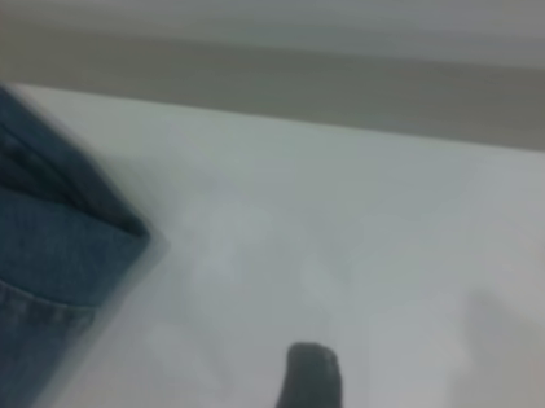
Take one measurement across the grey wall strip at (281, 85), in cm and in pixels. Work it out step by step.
Real size ~ 4.1 cm
Edge pixels: (277, 117), (286, 50)
Size in pixels = sqrt((286 - 277)**2 + (117 - 50)**2) = 68 px
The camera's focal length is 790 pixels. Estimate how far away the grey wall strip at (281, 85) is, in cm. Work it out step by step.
Depth = focal length * real size / size in pixels = 790 * 4.1 / 68 = 47.6 cm
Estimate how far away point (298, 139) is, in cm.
42.6
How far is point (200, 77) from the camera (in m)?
0.468
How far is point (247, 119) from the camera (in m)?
0.435
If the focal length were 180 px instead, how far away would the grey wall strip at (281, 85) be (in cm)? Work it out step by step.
Depth = focal length * real size / size in pixels = 180 * 4.1 / 68 = 10.9 cm
